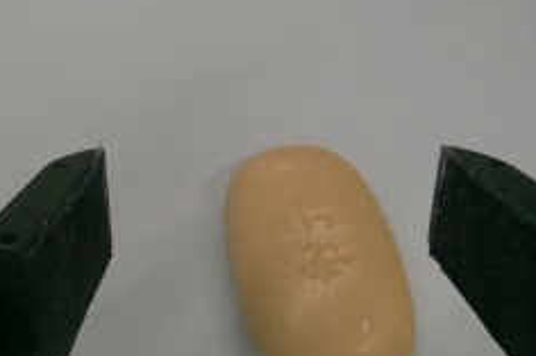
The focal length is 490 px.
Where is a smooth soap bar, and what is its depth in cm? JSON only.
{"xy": [314, 259], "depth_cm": 15.8}
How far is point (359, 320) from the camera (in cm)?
14.8
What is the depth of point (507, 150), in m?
0.211
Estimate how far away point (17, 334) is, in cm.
6.9
